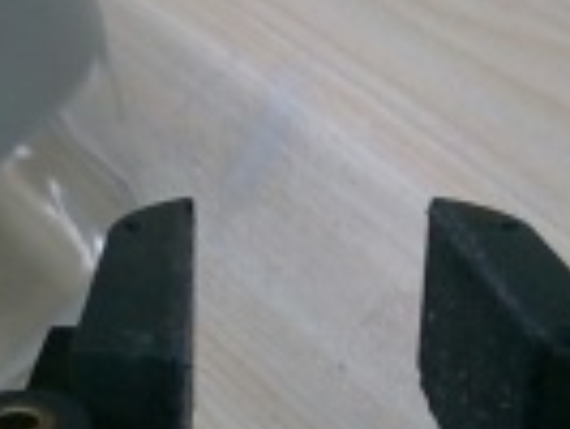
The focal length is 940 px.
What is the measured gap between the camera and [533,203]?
21.8 cm

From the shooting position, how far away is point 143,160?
0.226m

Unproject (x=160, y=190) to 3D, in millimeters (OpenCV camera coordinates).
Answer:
(-30, -6, 221)

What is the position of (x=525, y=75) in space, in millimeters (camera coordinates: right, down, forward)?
(60, -35, 238)

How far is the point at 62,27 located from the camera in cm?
13.9

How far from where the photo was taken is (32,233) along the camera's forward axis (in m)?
0.215

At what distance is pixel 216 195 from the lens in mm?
220

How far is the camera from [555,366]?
2.91 inches

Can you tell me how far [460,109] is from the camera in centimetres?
23.3

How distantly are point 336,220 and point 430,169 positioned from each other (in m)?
0.026

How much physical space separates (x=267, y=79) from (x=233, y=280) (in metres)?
0.058

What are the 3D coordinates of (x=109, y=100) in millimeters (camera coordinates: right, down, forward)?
(-45, -29, 235)

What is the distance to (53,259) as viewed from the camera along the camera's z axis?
211 mm

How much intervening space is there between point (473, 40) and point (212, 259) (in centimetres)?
9.2

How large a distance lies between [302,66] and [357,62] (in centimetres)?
1.4

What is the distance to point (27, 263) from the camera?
0.211 meters

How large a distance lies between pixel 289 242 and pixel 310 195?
14 mm

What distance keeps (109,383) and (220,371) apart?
4.87 inches
